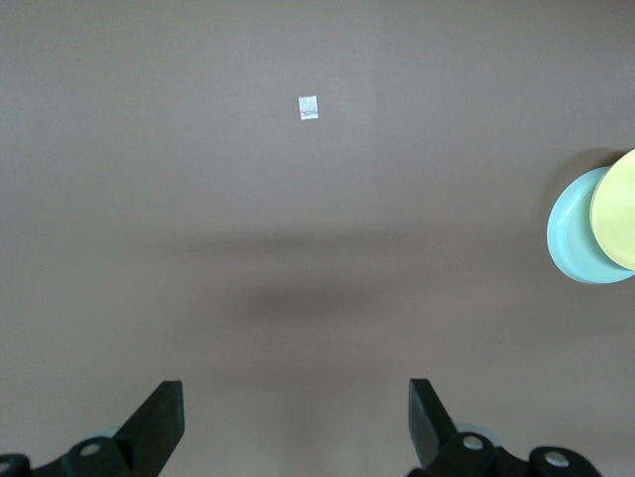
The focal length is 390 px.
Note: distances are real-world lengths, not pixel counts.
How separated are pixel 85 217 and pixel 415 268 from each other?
1.595 ft

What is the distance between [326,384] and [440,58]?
51.1 centimetres

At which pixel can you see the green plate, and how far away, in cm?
(574, 243), 56.2 cm

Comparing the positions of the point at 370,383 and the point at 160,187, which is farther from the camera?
the point at 370,383

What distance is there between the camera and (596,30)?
20.19 inches

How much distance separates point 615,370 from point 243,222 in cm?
65.5

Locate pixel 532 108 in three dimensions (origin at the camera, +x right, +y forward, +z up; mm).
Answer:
(296, 534, 187)

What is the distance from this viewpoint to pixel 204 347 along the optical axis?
1.967ft

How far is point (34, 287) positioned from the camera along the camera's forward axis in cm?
56.8

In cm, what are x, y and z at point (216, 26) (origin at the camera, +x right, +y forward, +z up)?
(-13.5, 49.5, 28.1)

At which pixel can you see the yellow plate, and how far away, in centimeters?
(620, 209), 50.4 centimeters

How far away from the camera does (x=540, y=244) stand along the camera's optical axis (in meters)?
0.58

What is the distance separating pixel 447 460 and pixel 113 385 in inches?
25.65

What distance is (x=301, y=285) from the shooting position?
58.1cm

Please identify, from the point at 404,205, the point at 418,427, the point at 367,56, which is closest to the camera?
the point at 418,427

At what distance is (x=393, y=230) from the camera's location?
567 mm

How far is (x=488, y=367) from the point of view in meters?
0.63

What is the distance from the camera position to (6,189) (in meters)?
0.53

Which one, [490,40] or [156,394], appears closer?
[156,394]
